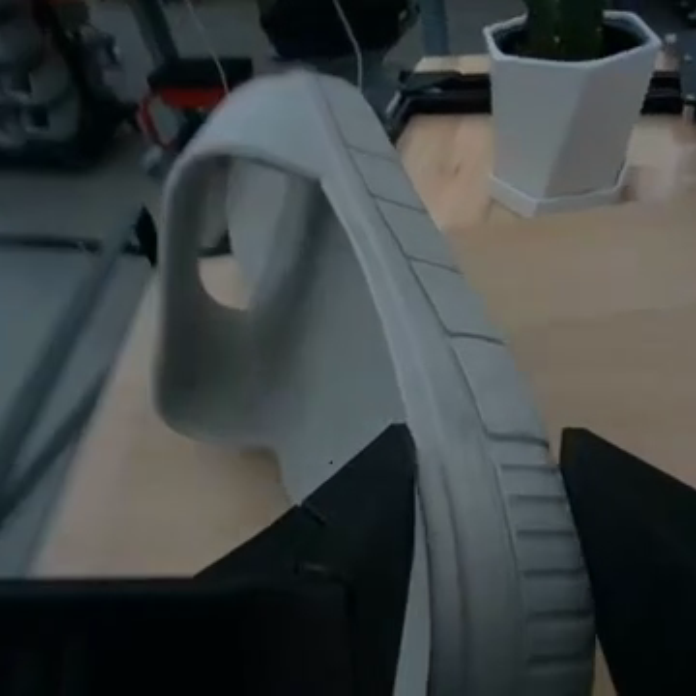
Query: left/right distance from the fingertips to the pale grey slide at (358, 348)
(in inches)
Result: 1.2 inches to the left
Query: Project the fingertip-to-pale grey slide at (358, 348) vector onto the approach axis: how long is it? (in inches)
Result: 2.7 inches
